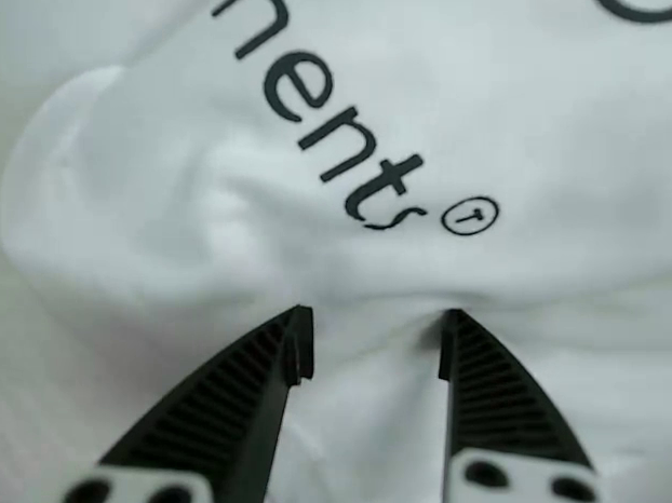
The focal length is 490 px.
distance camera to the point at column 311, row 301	6.0 inches
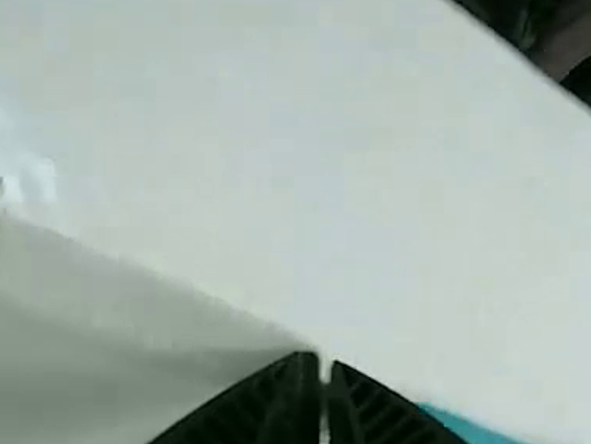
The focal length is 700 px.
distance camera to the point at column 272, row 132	12.5 inches
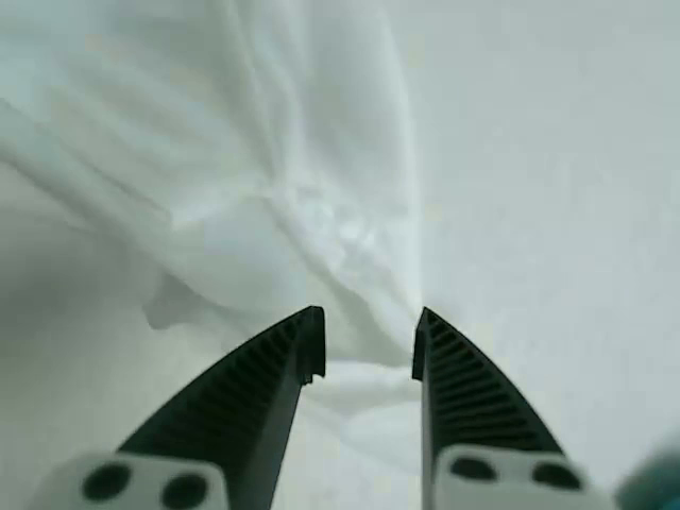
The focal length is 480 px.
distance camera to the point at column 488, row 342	7.8 inches
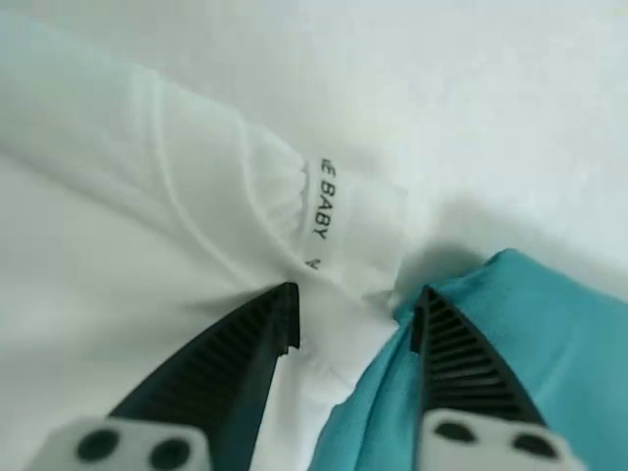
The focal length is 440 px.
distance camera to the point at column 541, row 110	4.7 inches
